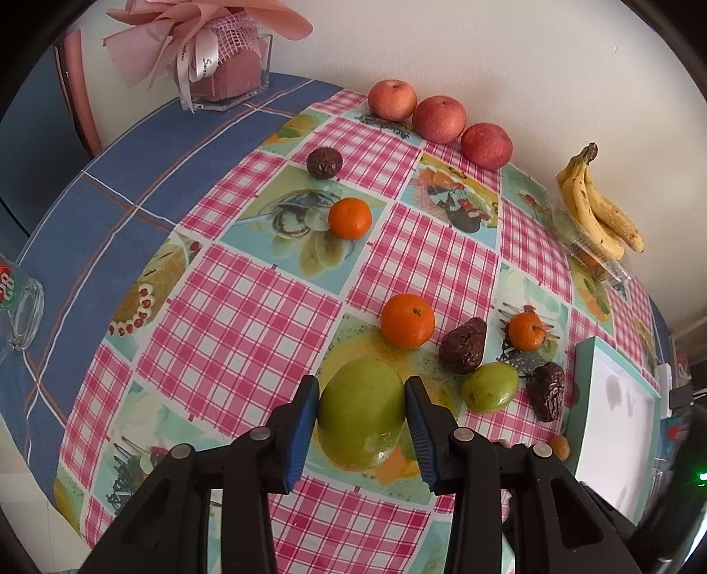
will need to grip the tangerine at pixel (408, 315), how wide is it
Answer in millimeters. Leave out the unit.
37
